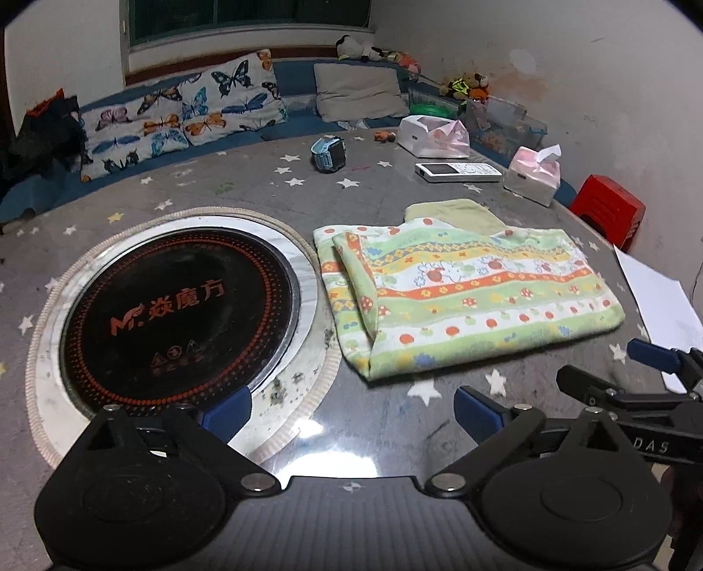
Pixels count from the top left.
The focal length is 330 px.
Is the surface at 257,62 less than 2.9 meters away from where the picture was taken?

Yes

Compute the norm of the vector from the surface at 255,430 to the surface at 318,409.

Straight line: 0.04 meters.

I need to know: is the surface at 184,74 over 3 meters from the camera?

No

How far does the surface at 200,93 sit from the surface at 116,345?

That's roughly 1.74 meters.

